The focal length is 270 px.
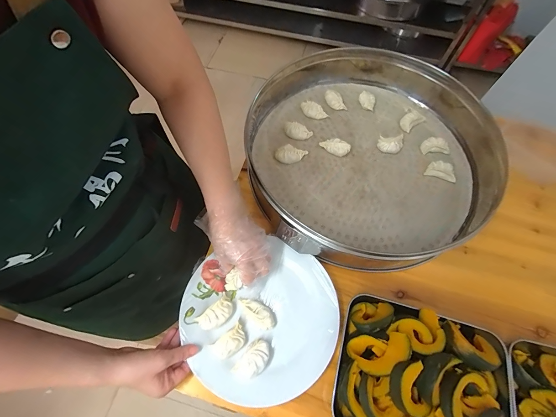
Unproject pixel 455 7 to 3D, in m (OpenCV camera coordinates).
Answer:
(0.993, -1.120, 1.496)

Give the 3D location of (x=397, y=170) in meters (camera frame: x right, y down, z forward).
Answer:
(0.272, -0.085, 0.608)

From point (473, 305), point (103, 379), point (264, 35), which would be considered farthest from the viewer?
point (264, 35)

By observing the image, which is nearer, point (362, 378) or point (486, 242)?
point (362, 378)

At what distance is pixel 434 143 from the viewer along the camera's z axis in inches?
23.73

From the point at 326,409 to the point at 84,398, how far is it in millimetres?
1233

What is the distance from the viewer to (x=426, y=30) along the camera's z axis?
1647mm

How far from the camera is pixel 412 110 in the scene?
2.201ft

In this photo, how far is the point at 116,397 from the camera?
3.724 feet

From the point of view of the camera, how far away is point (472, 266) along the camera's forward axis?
0.52 m

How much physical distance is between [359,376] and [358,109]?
592 mm

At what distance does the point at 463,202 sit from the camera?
56.0cm

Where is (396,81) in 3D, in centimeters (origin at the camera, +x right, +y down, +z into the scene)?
(31.0, -33.2, 70.3)

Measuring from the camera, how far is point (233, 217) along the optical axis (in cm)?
42.0

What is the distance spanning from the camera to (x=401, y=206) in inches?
22.32

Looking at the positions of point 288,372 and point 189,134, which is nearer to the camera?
point 189,134

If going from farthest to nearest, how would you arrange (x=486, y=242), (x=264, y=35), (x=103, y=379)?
(x=264, y=35) → (x=486, y=242) → (x=103, y=379)

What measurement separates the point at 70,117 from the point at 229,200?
23.0cm

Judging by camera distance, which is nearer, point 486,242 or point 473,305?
point 473,305

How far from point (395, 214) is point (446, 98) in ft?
1.15

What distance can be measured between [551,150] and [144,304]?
0.92 meters

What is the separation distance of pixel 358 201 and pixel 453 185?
0.692ft

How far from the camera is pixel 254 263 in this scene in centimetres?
43.9
